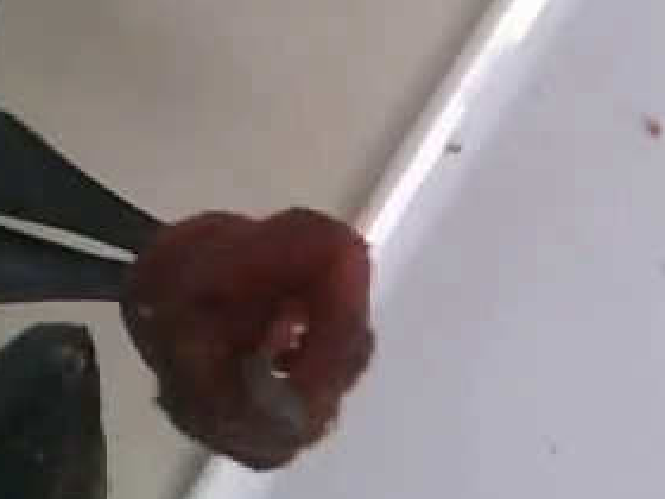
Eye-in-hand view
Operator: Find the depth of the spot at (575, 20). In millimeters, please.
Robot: around 323 millimeters
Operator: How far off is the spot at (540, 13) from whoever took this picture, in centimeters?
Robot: around 33.1 centimeters
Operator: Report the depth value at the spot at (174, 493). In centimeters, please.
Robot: around 40.1 centimeters
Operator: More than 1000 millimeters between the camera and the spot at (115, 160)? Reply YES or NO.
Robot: NO
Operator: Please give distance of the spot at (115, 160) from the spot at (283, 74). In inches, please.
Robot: around 3.5 inches
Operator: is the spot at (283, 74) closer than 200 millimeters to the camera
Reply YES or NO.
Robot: NO
